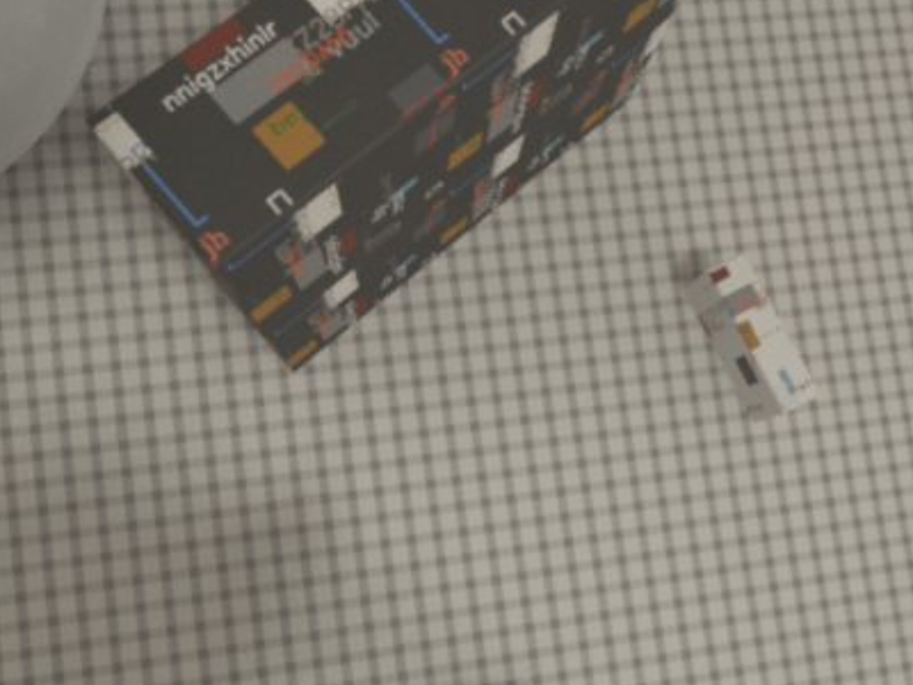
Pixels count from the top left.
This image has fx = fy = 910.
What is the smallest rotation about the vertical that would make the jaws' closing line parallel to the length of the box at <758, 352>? 61°
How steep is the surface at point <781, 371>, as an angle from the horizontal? 1°
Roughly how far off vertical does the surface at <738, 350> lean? 1°
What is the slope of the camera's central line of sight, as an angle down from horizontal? 78°
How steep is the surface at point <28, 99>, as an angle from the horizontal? 37°
